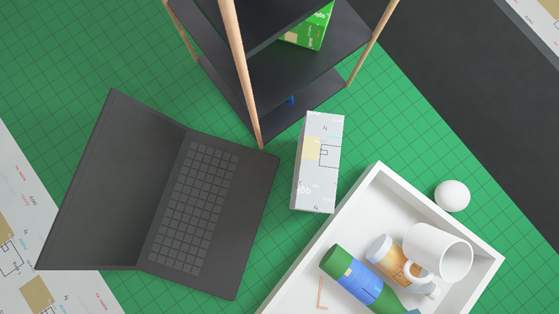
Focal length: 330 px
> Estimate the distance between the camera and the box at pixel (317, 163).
505 millimeters
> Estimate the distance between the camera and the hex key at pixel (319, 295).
675 millimeters
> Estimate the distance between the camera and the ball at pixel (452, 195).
655 millimeters
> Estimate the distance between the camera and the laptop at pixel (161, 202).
694 millimeters
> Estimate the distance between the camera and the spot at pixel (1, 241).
1524 millimeters
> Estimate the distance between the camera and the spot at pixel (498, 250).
701 millimeters
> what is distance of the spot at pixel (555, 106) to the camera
676 millimeters
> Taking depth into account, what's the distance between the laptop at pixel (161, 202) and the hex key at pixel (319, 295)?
385 millimeters
